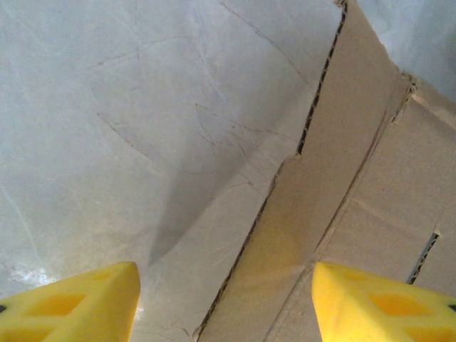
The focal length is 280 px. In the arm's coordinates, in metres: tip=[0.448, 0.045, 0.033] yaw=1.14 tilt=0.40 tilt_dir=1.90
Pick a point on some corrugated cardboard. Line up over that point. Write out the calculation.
Corrugated cardboard: pixel (365, 192)
Spot straight below the gripper: (217, 261)
Offset right in the image: about 0.063 m
Offset up in the image: about 0.021 m
Image right, in the arm's axes = (cos(yaw), sin(yaw)) = (cos(1.14), sin(1.14)) = (0.418, 0.909)
Image up, in the arm's axes = (-sin(yaw), cos(yaw)) = (-0.909, 0.418)
Move = offset right * image right + offset up * image up = 0.063 * (0.418, 0.909) + 0.021 * (-0.909, 0.418) = (0.007, 0.066) m
Target = tip + move = (0.448, 0.045) + (0.007, 0.066) = (0.455, 0.111) m
Distance to move = sqrt(0.007^2 + 0.066^2) = 0.066 m
Already lined up (within 0.02 m)? 0.066 >= 0.02, so no
